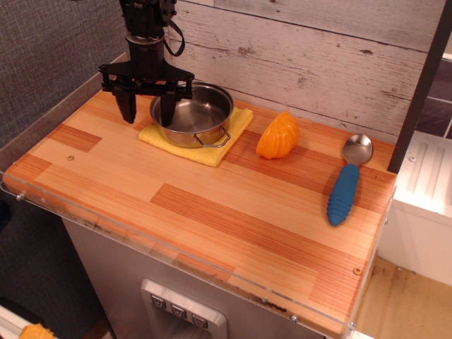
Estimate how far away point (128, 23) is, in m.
0.418
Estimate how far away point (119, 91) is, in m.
0.469
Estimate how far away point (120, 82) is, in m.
0.471
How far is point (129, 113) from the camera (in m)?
0.491
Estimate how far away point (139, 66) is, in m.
0.449
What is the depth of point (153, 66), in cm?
44.8
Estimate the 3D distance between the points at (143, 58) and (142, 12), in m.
0.050
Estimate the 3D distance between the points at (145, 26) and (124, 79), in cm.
7.6
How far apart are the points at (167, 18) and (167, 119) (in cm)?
11.7
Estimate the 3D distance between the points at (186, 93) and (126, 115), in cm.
7.5
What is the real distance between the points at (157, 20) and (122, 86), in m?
0.087
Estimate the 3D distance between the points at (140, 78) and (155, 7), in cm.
7.9
